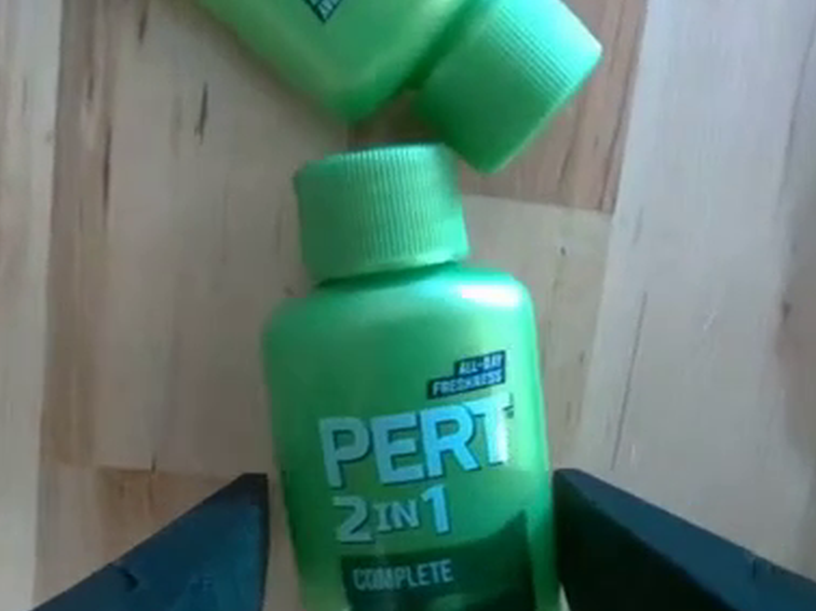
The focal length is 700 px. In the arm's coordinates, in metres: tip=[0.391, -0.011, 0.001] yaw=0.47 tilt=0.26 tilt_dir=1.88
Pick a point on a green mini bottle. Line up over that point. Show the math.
Green mini bottle: at (404, 495)
Going straight down, the gripper lands at: (423, 492)
Error right in the image ≈ -0.006 m
Error up in the image ≈ 0.006 m
Image right, in the arm's axes = (cos(yaw), sin(yaw)) = (cos(0.47), sin(0.47)) = (0.892, 0.453)
Image up, in the arm's axes = (-sin(yaw), cos(yaw)) = (-0.453, 0.892)
Move = error right × image right + error up × image up = -0.006 × (0.892, 0.453) + 0.006 × (-0.453, 0.892) = (-0.008, 0.003) m
New position = tip + move = (0.391, -0.011) + (-0.008, 0.003) = (0.383, -0.008) m
Distance to move = √((-0.008)² + 0.003²) = 0.009 m
Lined up before moving (within 0.02 m)? 0.009 < 0.02, so yes
